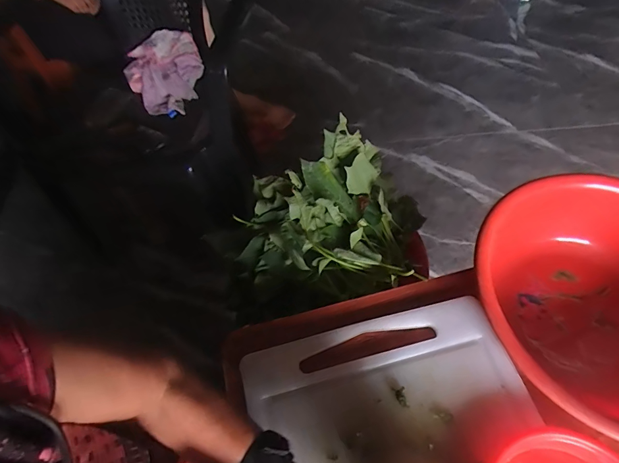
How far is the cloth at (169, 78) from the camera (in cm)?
76.4
